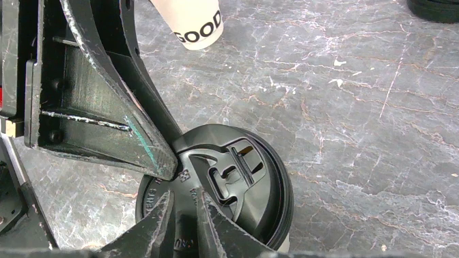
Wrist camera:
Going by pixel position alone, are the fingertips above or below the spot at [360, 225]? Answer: Above
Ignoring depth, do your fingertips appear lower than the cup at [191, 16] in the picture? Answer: Yes
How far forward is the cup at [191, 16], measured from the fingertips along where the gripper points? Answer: Approx. 0.272 metres
